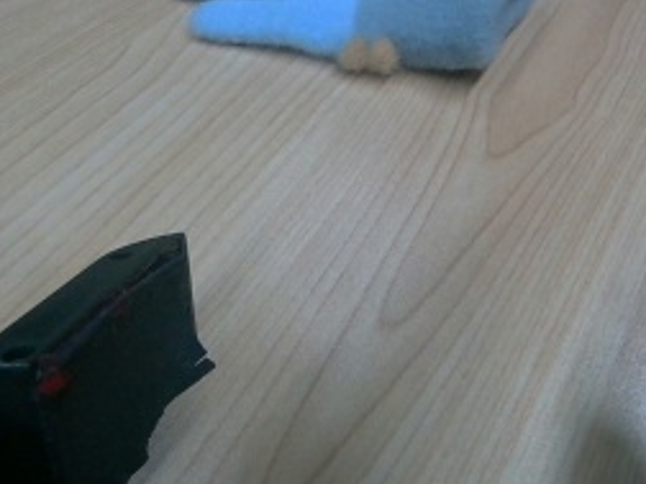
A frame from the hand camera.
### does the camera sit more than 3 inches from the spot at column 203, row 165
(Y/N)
Y

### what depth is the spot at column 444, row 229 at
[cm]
13.6 centimetres

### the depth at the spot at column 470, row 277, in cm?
12.6 centimetres

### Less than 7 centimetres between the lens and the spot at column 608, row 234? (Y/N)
N

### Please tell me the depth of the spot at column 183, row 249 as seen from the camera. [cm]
9.1 centimetres

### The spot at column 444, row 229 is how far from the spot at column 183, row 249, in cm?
6.8 centimetres

